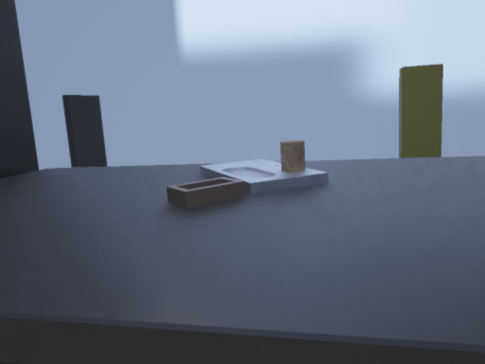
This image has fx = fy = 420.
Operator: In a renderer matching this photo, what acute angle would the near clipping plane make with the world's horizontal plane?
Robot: about 80°
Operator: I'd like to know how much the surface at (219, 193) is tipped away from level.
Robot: about 90°
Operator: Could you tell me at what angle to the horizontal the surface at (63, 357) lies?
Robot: about 90°
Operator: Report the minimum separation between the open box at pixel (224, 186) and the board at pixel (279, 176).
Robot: about 11 millimeters
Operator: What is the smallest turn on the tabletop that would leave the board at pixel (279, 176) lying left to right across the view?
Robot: about 67°
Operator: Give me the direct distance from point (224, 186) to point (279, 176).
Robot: about 87 millimeters
